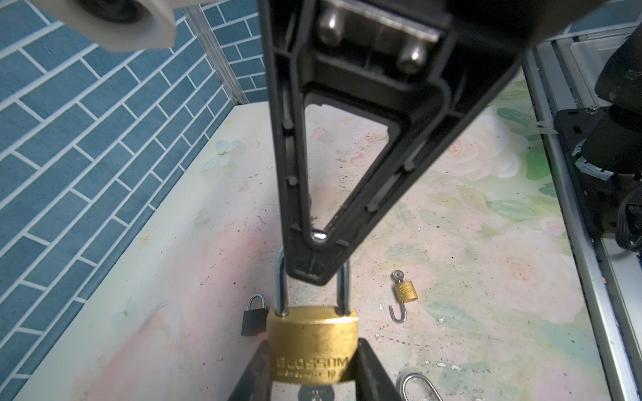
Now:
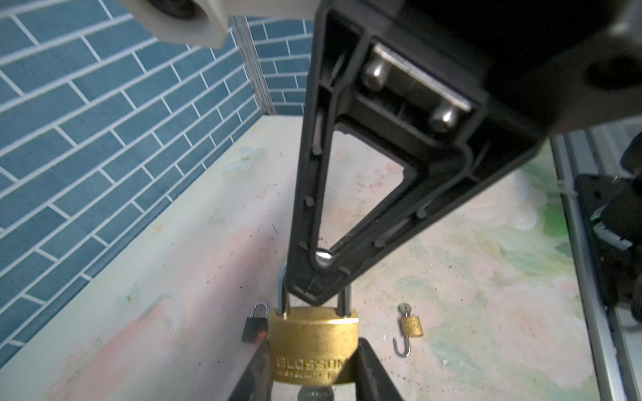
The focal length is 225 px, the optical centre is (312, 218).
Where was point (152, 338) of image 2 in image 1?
[154, 347]
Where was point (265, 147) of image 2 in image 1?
[242, 138]
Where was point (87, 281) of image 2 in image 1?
[82, 303]
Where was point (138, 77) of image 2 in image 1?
[93, 85]
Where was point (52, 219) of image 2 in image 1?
[32, 248]
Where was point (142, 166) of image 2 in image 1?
[117, 179]
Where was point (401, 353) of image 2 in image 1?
[398, 319]
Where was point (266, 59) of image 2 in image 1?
[227, 45]
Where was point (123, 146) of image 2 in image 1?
[92, 161]
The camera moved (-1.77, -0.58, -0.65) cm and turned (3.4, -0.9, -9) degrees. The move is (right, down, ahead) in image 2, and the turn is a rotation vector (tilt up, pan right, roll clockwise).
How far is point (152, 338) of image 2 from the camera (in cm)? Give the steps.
Match in image 1: (154, 347)
Lens distortion: small, but non-square pixels can throw off triangulation
Estimated depth ≈ 33.2 cm
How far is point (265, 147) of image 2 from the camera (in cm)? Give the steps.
Match in image 1: (242, 138)
Lens distortion: small
Corrected for the turn = (242, 138) rotated by (-3.4, 0.9, 9) degrees = (259, 144)
Disparity in x = 259 - 265 = -6 px, too small to triangulate
Estimated depth ≈ 60.5 cm
